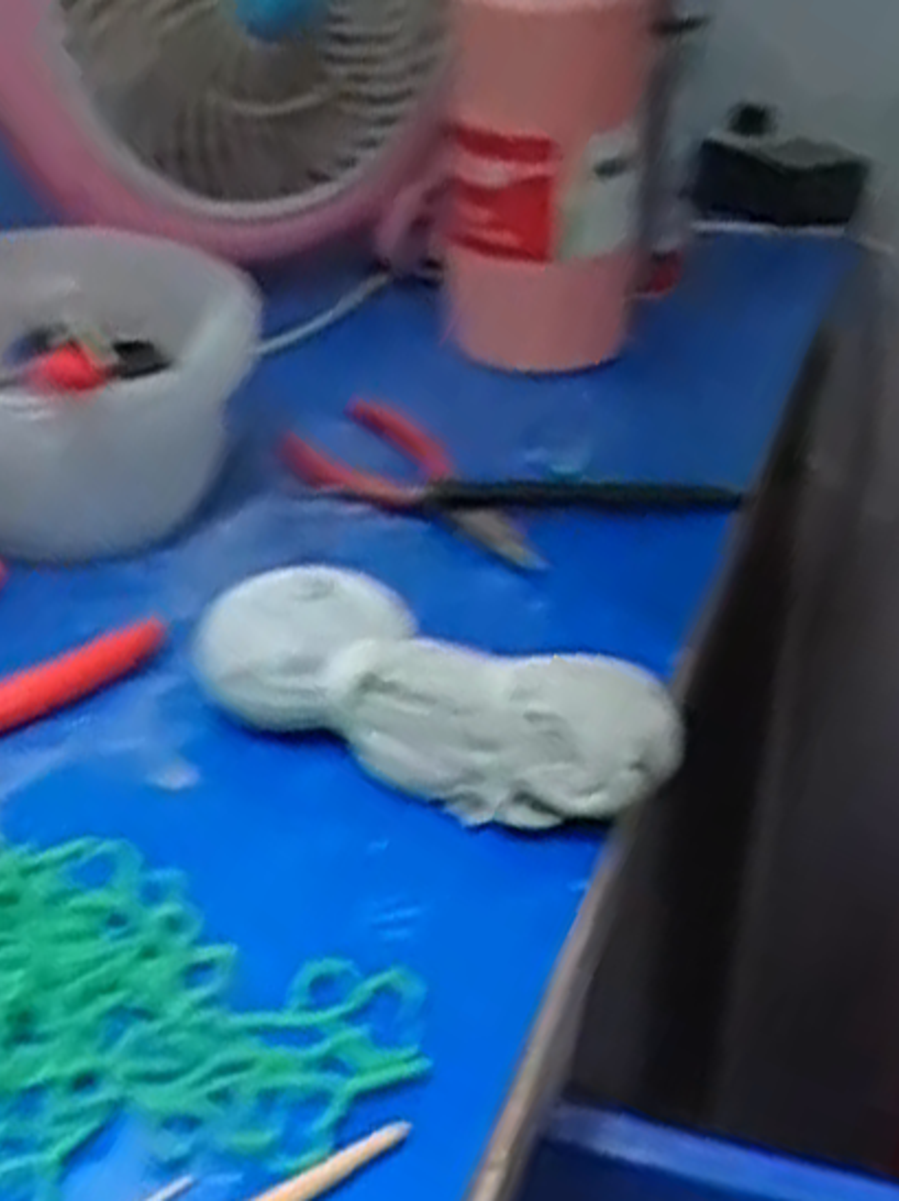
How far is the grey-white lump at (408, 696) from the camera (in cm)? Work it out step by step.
Edge pixels: (196, 628), (663, 783)
Actual size ≈ 13.8 cm
Size in the image = sqrt((663 - 196)^2 + (783 - 628)^2) = 492 px
Focal length ≈ 1700 px
Depth = focal length * actual size / size in the image = 1700 * 13.8 / 492 = 47.7 cm
